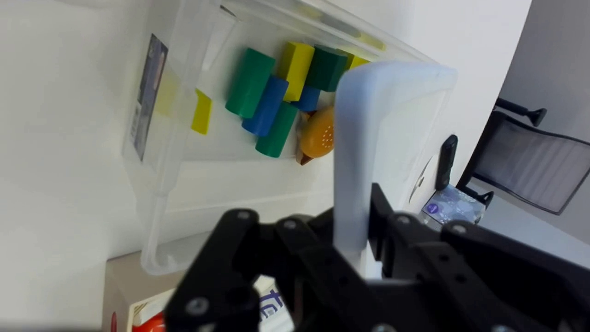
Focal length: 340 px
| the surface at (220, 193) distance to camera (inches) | 15.9 |
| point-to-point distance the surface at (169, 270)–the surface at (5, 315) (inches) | 5.4 |
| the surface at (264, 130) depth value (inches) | 14.1 |
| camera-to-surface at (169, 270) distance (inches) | 13.6 |
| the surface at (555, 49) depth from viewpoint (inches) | 93.2 |
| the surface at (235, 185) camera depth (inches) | 16.3 |
